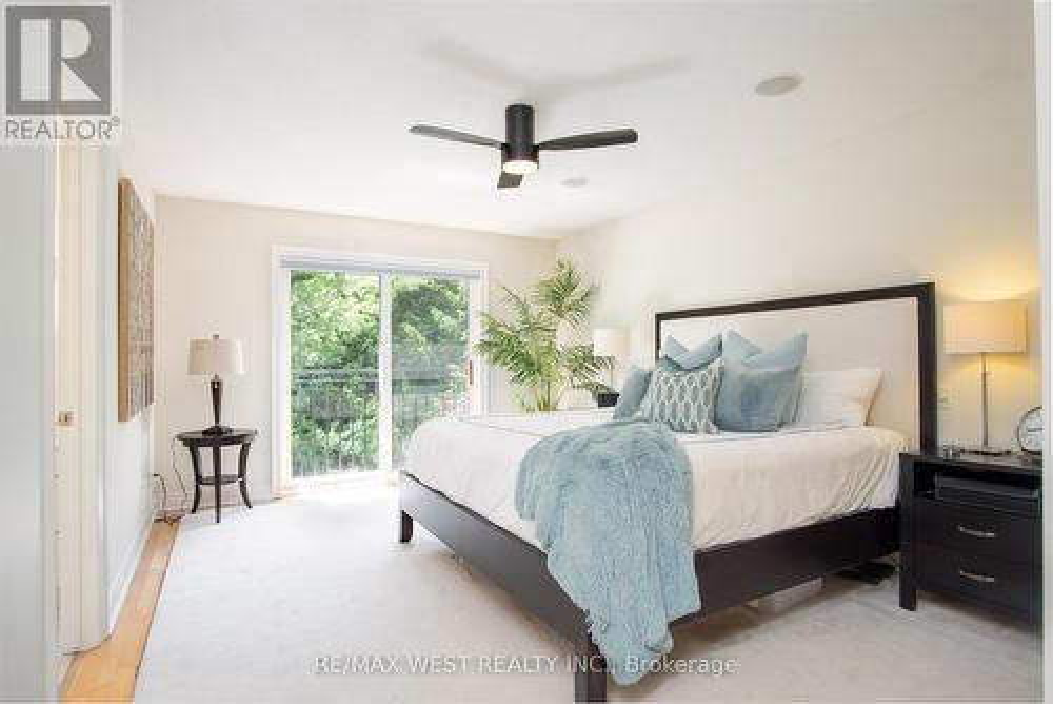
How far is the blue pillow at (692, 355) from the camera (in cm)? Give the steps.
Edge pixels: (661, 354), (722, 351)
True span: about 38.1 cm
Apparent span = sqrt((722 - 661)^2 + (354 - 351)^2) = 61 px
Focal length: about 580 px
Depth = focal length * true span / apparent span = 580 * 38.1 / 61 = 362.3 cm
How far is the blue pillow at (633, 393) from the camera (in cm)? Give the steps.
Edge pixels: (642, 367), (622, 419)
True span: about 34.8 cm
Apparent span = sqrt((642 - 622)^2 + (419 - 367)^2) = 56 px
Depth = focal length * true span / apparent span = 580 * 34.8 / 56 = 360.4 cm
